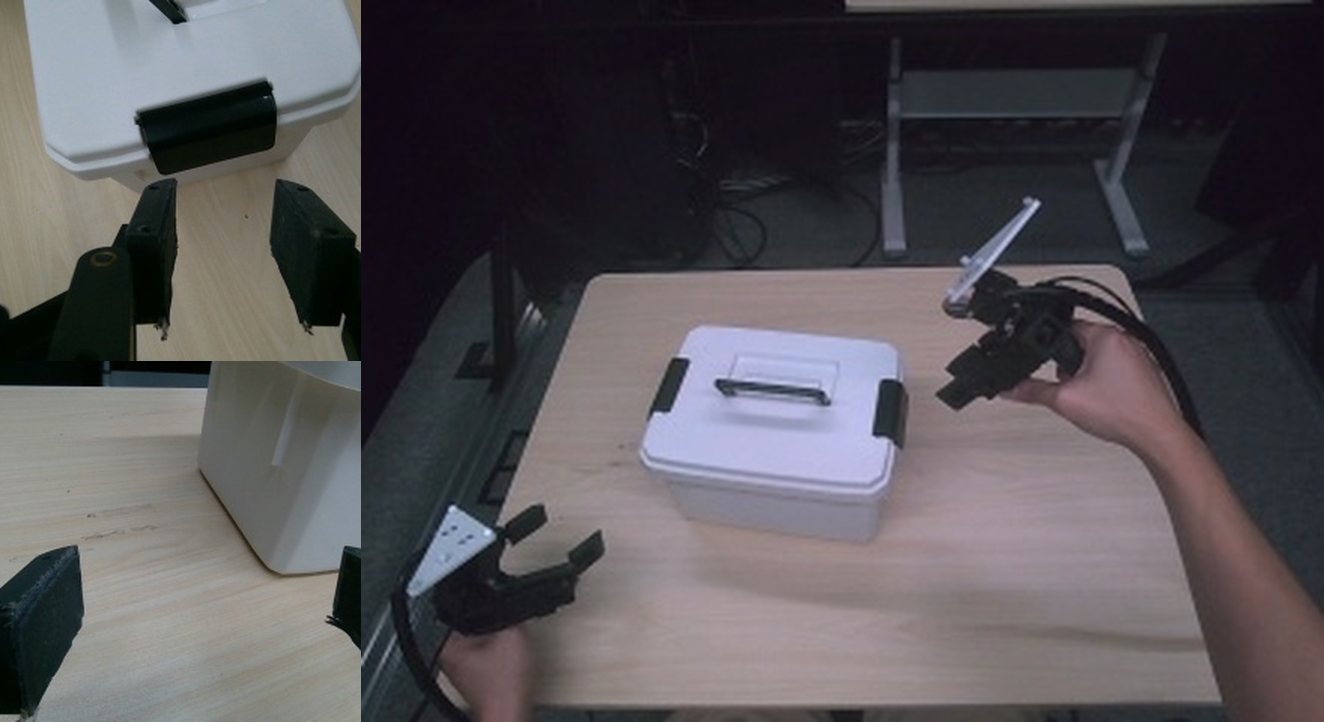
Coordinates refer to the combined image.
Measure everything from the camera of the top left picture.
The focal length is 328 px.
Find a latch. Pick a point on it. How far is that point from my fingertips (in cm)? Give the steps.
Where the fingertips would meet: at (218, 199), depth ≈ 11.2 cm
Latch: at (209, 135), depth ≈ 16.5 cm
Forward = object depth − fingertip depth = 16.5 − 11.2 = 5.3 cm
Right of the fingertips ≈ 0.0 cm
Down from the fingertips ≈ -2.9 cm
Straight-line distance = √(forward² + right² + down²) = √(5.3² + 0.0² + (-2.9)²) = 6.0 cm
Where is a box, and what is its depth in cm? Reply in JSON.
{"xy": [175, 68], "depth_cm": 16.9}
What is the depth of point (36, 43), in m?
0.179
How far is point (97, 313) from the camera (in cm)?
5.4
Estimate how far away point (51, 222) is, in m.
0.312
